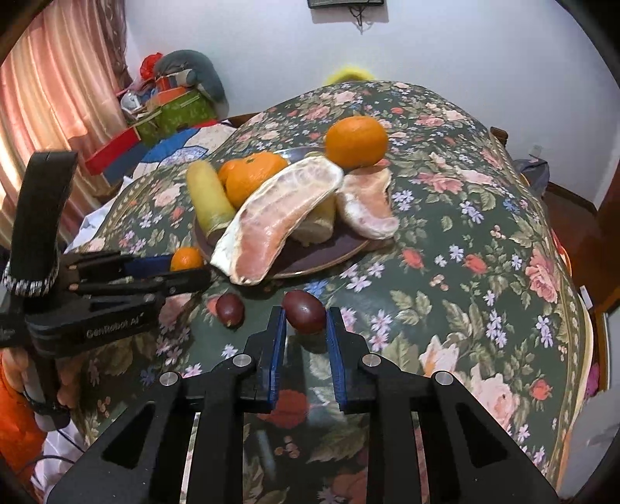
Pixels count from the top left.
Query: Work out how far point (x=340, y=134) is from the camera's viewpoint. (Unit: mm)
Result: About 200 mm.
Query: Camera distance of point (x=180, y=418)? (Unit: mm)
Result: About 52 mm.
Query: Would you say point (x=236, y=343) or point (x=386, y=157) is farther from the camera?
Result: Point (x=386, y=157).
